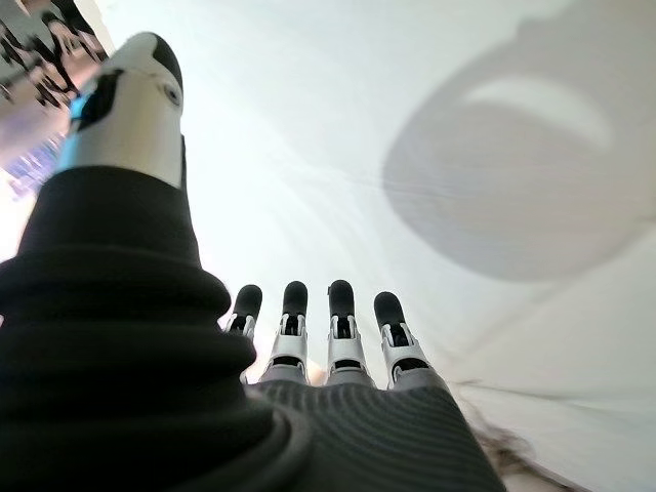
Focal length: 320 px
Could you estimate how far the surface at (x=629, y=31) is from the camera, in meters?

Roughly 0.145 meters

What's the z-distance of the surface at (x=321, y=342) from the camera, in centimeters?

Roughly 53.5 centimeters

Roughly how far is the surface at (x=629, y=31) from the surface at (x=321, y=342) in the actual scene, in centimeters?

Roughly 49.4 centimeters

